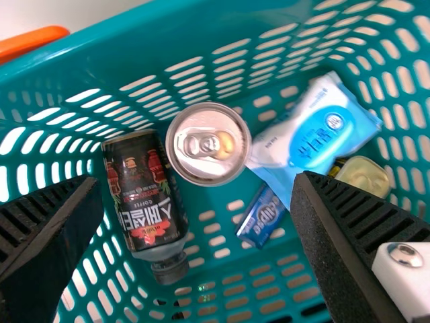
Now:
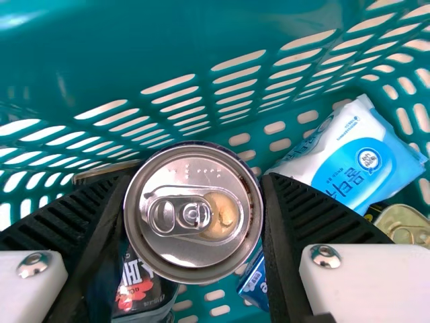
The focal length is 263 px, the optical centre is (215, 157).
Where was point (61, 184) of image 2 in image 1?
[91, 151]
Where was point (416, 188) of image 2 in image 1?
[375, 144]
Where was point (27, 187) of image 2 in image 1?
[69, 151]
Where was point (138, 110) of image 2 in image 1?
[160, 84]
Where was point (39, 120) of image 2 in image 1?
[99, 90]
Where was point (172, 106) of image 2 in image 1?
[183, 81]
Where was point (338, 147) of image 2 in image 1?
[310, 113]
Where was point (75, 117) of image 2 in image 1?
[119, 89]
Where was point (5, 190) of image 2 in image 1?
[56, 151]
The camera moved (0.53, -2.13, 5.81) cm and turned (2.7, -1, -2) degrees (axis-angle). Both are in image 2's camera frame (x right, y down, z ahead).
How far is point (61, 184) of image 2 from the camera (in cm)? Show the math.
Match in image 1: (91, 151)
Lens distortion: small
Corrected for the turn = (91, 151) rotated by (-2.7, 1, 2) degrees = (97, 159)
Shift in x = 97 - 61 = 36 px
Pixels from centre = 97 - 215 = -118 px
Depth = (focal length × move right - pixels from centre × move ahead) / shift = (263 × 0.53 - (-118) × 5.81) / 36 = (139.39 - (-685.58)) / 36 = 824.97 / 36 = 22.9 cm
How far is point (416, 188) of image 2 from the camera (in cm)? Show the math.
Match in image 1: (375, 144)
Lens distortion: small
Corrected for the turn = (375, 144) rotated by (-2.7, 1, 2) degrees = (381, 162)
Shift in x = 381 - 416 = -35 px
Pixels from centre = 381 - 215 = 166 px
Depth = (focal length × move right - pixels from centre × move ahead) / shift = (263 × 0.53 - 166 × 5.81) / (-35) = (139.39 - 964.46) / (-35) = -825.07 / (-35) = 23.6 cm
